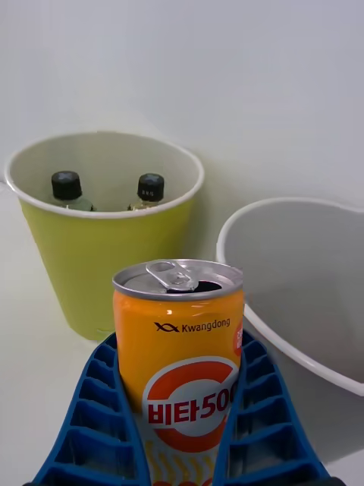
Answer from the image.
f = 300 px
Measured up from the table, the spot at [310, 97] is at 0.314 metres.
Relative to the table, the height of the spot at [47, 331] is 0.000 metres.
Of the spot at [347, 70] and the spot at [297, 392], the spot at [347, 70] is higher.
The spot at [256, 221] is 0.213 metres above the table.
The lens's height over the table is 0.370 metres.
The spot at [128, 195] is 0.141 metres above the table.
